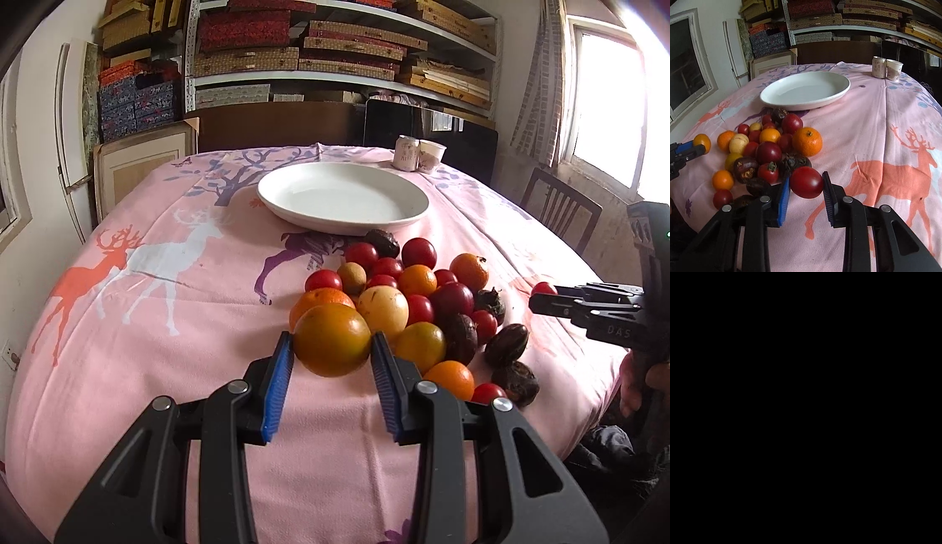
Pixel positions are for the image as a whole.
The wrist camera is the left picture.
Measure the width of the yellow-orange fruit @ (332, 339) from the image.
1.4 inches
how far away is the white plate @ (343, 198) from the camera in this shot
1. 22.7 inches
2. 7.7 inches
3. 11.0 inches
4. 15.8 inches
4
